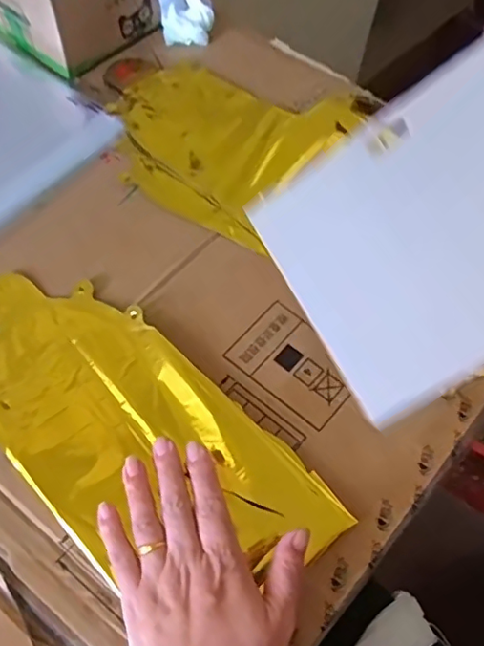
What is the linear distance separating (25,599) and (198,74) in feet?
1.592

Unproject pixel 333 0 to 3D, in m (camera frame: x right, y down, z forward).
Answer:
(0.213, -0.740, 1.485)

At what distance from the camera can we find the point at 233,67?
1.982 ft

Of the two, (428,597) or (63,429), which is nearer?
(63,429)

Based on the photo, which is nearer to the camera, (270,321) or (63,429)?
(63,429)

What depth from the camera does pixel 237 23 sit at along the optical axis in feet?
4.982

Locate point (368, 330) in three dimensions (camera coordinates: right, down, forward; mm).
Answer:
(92, 8, 419)

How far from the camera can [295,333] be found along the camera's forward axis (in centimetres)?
42.6

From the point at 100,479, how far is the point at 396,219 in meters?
0.265

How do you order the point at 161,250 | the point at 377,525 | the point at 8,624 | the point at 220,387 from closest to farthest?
the point at 8,624 < the point at 377,525 < the point at 220,387 < the point at 161,250

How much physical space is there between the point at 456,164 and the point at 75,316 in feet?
0.906

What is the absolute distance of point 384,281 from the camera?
41.3 cm

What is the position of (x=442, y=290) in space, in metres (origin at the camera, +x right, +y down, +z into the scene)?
(0.139, -0.020, 0.402)

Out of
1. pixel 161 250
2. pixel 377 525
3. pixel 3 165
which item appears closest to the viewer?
pixel 377 525

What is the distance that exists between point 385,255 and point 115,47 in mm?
348

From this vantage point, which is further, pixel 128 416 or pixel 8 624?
pixel 128 416

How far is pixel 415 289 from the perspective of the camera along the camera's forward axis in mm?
408

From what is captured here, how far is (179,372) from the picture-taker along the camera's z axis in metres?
0.394

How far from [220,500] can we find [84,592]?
103 millimetres

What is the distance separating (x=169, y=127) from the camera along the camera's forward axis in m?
0.536

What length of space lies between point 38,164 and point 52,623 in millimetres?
580

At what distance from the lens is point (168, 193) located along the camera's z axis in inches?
19.38

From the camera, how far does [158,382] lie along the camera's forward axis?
0.391 metres
